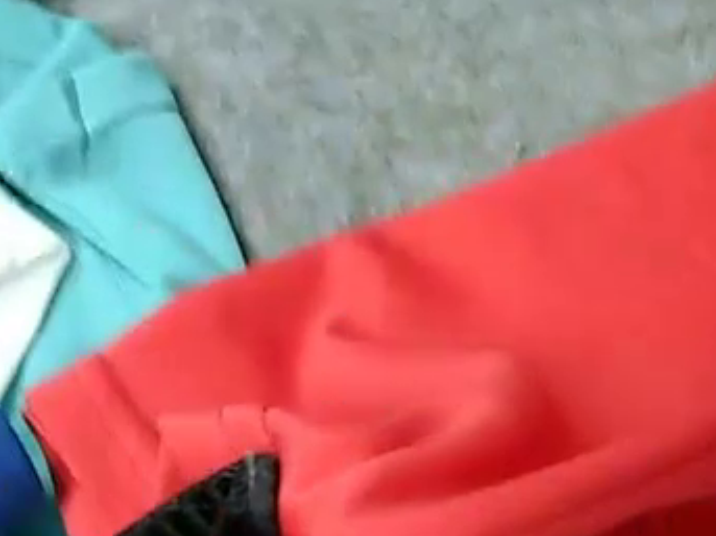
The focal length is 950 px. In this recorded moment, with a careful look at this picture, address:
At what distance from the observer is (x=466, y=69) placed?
9.70 inches

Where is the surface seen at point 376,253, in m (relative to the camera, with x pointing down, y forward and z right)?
(-0.003, 0.194, 0.004)

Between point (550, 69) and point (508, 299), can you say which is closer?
point (508, 299)

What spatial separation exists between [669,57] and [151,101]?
0.413ft

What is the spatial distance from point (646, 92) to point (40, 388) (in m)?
0.156

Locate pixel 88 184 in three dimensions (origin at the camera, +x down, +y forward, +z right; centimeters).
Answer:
(-1.9, 21.2, -6.0)

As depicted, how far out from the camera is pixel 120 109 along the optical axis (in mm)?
217

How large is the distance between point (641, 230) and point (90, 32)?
5.27 inches

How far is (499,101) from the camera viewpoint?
24.1 centimetres

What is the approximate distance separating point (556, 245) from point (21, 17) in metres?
0.135

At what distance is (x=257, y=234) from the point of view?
0.232 metres

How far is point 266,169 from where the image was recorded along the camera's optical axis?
0.240 metres

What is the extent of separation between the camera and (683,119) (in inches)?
8.24

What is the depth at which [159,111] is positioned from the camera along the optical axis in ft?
0.727

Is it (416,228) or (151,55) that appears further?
(151,55)

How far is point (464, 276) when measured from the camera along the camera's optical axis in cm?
19.2

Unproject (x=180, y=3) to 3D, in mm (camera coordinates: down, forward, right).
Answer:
(-74, 271, -50)

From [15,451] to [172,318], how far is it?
0.038 meters

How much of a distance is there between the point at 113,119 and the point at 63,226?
0.027 metres

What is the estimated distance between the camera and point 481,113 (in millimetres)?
240
